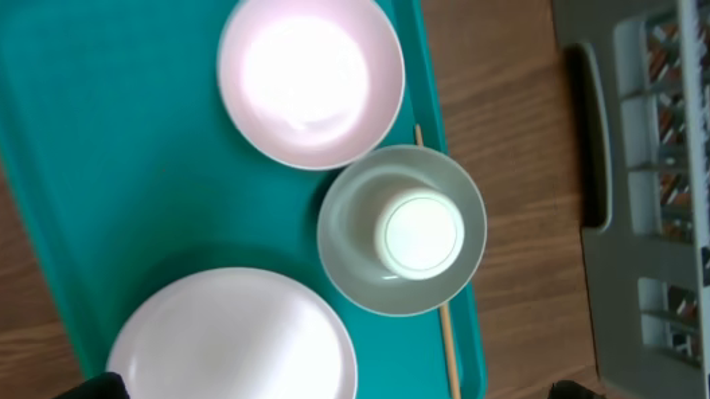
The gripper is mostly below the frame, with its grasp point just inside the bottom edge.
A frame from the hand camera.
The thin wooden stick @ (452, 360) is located 308 mm from the end effector's fingertips.
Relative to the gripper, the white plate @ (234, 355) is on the left.
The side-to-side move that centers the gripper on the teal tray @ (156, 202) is 134 mm to the left.
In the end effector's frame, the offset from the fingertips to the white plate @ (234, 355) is 83 mm to the left, 159 mm down and 200 mm forward.
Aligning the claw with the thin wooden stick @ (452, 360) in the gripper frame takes 98 mm to the right and 186 mm down.
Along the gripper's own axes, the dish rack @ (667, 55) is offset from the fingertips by 212 mm to the right, 58 mm up and 234 mm forward.
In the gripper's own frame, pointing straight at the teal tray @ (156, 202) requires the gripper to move down.
